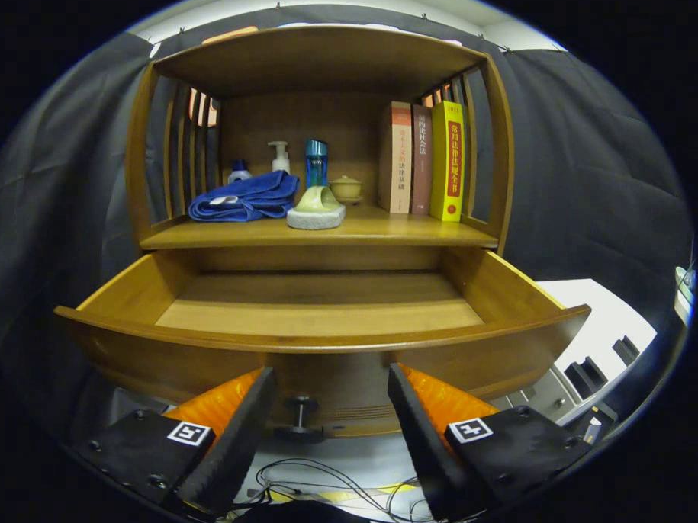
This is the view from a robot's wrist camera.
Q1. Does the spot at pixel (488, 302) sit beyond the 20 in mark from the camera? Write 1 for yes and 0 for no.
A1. 0

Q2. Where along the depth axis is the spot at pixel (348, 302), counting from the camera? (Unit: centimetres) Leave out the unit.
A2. 38.8

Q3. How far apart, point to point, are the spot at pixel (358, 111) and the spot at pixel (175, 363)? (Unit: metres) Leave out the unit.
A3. 0.707

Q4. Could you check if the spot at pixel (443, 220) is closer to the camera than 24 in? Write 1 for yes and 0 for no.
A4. 1

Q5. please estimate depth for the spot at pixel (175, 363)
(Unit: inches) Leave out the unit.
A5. 5.1

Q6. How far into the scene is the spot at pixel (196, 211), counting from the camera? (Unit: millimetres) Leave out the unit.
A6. 378

